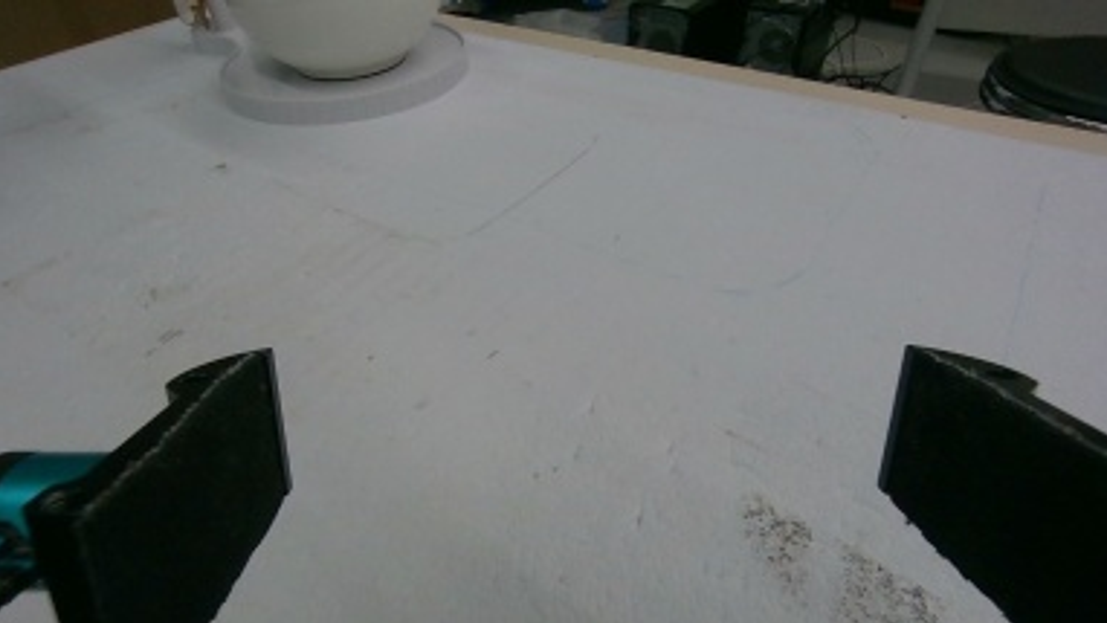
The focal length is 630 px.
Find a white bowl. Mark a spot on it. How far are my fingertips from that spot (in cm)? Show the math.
Where the fingertips would meet: pixel (565, 383), depth ≈ 11.2 cm
White bowl: pixel (337, 39), depth ≈ 36.2 cm
Ahead = object depth − fingertip depth = 36.2 − 11.2 = 25.0 cm
Right of the fingertips ≈ -11.1 cm
Down from the fingertips ≈ -18.4 cm
Total distance = √(ahead² + right² + down²) = √(25.0² + (-11.1)² + (-18.4)²) = 33.0 cm
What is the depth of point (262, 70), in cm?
41.7
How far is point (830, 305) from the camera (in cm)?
23.6
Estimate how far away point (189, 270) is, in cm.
27.5
